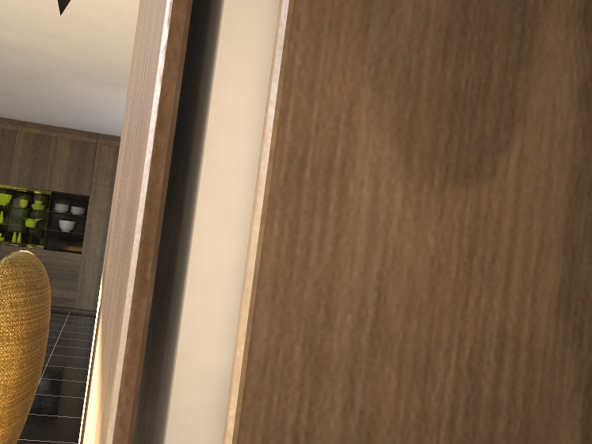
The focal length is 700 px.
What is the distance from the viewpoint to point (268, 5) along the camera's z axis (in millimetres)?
406

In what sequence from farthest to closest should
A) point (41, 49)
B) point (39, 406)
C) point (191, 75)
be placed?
point (41, 49)
point (39, 406)
point (191, 75)

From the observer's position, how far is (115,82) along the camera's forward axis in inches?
272

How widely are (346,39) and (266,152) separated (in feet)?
0.26

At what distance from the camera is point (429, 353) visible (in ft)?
1.33

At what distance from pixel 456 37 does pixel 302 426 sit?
239mm

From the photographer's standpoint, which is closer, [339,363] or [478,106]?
[339,363]

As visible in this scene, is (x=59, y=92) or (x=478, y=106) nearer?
(x=478, y=106)

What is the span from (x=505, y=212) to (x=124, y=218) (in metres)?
0.34

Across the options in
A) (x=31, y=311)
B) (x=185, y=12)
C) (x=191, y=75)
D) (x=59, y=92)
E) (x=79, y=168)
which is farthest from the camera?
(x=79, y=168)

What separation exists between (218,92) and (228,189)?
0.18 feet

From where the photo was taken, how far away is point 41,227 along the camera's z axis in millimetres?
10550

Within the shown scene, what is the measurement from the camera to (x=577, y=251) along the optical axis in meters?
0.43

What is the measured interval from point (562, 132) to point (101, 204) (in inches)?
411

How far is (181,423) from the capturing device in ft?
1.27

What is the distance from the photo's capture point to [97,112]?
8726 mm

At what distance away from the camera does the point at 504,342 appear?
418 mm

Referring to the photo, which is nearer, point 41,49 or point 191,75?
point 191,75

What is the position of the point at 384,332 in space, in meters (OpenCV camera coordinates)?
(0.05, 0.06, 0.40)

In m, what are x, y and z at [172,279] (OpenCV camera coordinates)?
(-0.08, 0.04, 0.47)

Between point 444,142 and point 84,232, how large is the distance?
11229 mm

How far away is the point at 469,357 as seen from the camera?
412 millimetres

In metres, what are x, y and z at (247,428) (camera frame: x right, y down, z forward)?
(-0.03, 0.11, 0.38)
